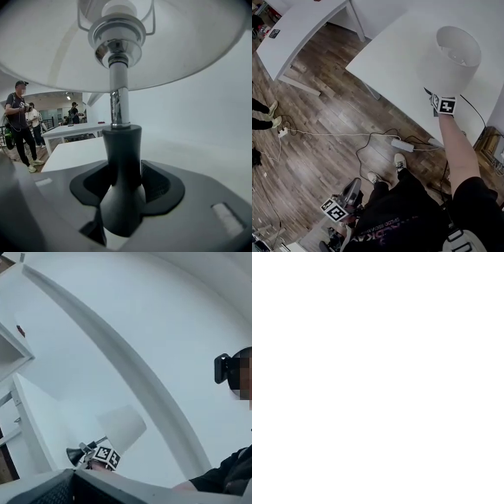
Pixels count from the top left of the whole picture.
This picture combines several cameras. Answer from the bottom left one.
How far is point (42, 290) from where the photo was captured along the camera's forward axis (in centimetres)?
160.8

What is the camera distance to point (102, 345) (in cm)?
124.5

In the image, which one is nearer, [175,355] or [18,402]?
[18,402]

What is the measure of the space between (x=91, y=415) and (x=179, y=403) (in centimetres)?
63.7

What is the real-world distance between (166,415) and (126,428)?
621 mm

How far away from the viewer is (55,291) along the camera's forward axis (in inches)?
62.90

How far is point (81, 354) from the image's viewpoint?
1.179 metres

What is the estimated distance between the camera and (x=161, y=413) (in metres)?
1.050

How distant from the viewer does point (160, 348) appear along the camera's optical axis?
111.0 centimetres

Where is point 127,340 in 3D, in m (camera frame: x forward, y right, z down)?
(1.102, 0.022, -0.303)

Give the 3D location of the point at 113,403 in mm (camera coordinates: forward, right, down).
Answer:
(1023, -94, 199)

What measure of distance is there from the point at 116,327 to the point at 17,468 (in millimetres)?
1488

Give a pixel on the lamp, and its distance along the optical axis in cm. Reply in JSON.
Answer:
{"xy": [123, 431], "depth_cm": 50.9}

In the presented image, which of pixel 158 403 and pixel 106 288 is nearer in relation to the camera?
pixel 158 403

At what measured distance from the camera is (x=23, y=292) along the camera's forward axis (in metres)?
1.597

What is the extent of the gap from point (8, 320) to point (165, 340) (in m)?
1.440

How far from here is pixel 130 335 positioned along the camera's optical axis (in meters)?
1.127

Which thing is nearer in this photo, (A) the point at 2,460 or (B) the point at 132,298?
(A) the point at 2,460
